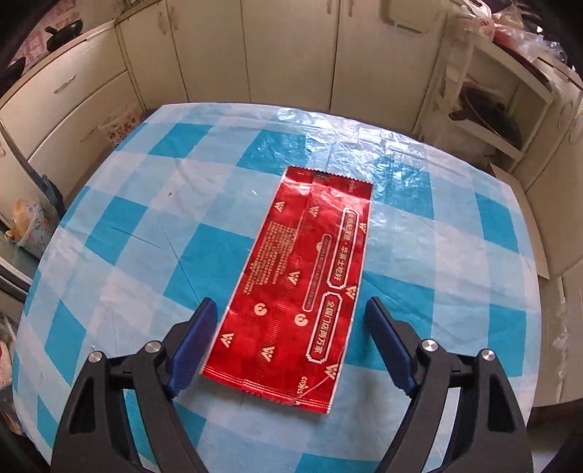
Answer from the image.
Prompt: If the robot picked up the flat red foil wrapper seen at (298, 287) and carried it over to the patterned bag seen at (116, 124), would it move up or down in the image?
Response: up

Prompt: To drag the patterned bag seen at (116, 124) across to the cloth seen at (145, 247), does it go up or down in the image?
Response: down

Prompt: When the flat red foil wrapper seen at (298, 287) is moved over to the patterned bag seen at (116, 124), does it end up farther from the camera or closer to it?
Response: farther

Prompt: Is the cloth seen at (145, 247) at a larger or smaller distance from the camera than the patterned bag seen at (116, 124)? Say farther or closer.
Response: closer

